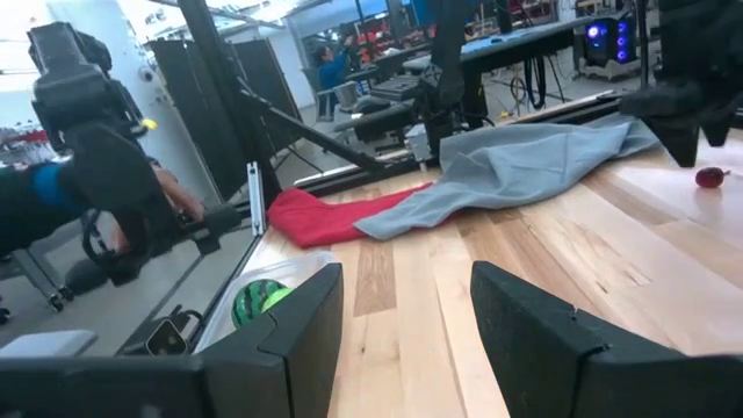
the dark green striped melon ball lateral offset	Left 12.5 centimetres
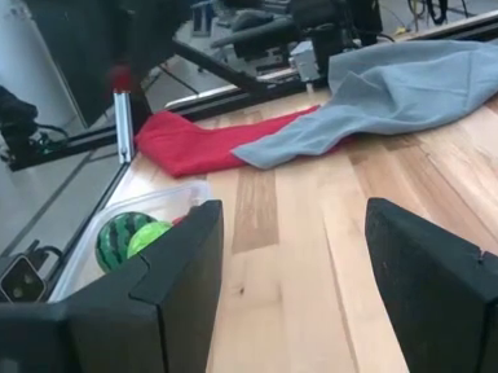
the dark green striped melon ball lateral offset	Left 12.2 centimetres
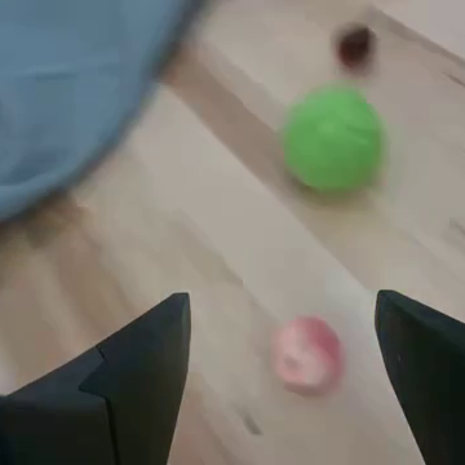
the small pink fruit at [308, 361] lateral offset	Right 1.6 centimetres
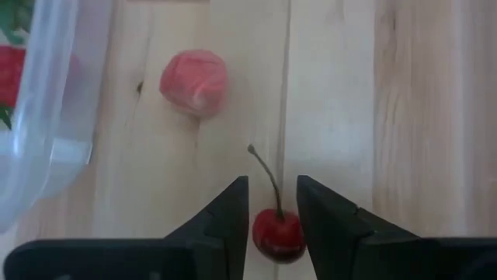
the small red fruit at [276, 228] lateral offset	Right 0.1 centimetres
